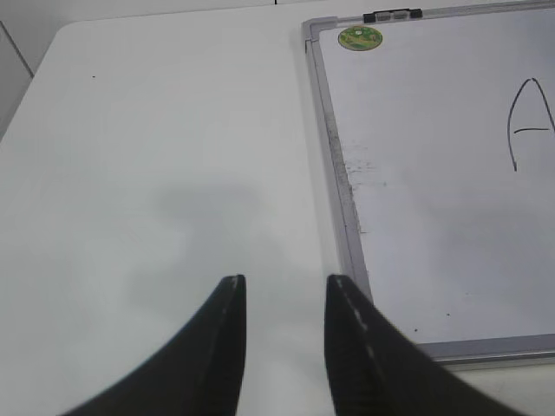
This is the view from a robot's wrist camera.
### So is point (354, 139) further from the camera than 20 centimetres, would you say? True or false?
true

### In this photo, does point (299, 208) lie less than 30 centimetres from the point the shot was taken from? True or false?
false

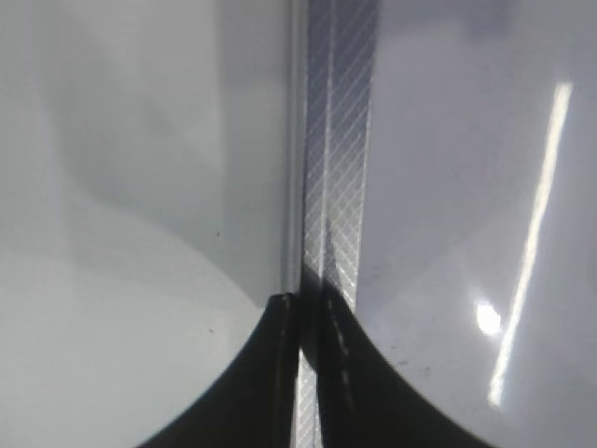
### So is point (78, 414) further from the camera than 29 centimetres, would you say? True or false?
false

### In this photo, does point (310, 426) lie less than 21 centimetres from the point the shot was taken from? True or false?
true

